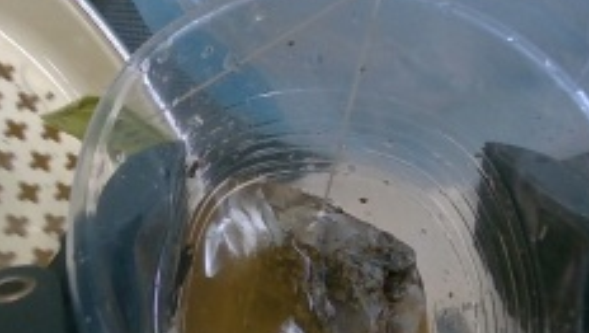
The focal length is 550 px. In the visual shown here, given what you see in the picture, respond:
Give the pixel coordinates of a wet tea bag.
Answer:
[308, 313]

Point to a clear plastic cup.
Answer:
[364, 222]

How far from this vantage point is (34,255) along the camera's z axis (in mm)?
163

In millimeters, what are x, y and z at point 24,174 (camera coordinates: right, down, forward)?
(-84, 2, 169)

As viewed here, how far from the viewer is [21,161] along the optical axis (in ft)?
0.56

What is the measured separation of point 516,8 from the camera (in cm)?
14.3

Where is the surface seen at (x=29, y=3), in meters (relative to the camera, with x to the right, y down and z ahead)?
(-0.086, -0.052, 0.174)

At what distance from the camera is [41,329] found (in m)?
0.06

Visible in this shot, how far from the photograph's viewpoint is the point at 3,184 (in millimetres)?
164

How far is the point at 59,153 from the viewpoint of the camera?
178mm

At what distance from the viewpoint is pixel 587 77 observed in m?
0.15

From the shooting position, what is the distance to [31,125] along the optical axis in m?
0.17

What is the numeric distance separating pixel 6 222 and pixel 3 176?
0.047 feet
